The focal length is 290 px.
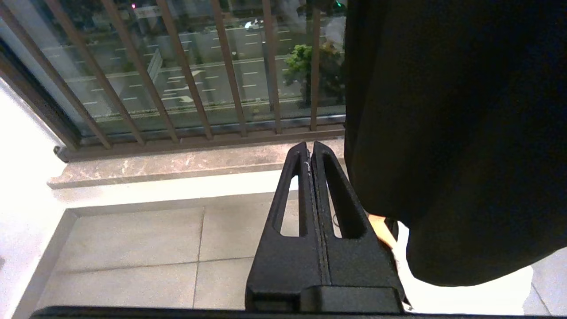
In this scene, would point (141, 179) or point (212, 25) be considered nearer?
point (212, 25)

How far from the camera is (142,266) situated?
1105 mm

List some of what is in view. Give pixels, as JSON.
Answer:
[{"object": "hanging black garment", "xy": [456, 133]}]

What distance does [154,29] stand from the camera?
30.03 inches

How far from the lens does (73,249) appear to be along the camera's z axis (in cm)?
116.0

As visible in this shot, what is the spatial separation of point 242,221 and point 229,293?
0.28 meters

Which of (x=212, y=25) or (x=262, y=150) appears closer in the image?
(x=212, y=25)

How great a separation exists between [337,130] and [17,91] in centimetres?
100.2

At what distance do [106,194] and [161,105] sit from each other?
49.3 centimetres

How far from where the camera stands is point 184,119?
3.359 feet

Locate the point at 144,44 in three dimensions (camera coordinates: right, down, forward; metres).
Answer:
(-0.390, -0.319, 0.794)

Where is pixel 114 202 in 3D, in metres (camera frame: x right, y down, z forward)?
(-0.709, 0.170, 1.186)

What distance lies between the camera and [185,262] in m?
1.11

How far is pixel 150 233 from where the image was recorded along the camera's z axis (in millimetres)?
1190

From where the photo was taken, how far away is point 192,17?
0.75m

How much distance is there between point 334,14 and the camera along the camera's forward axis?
0.78 metres

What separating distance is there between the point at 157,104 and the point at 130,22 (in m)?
0.25
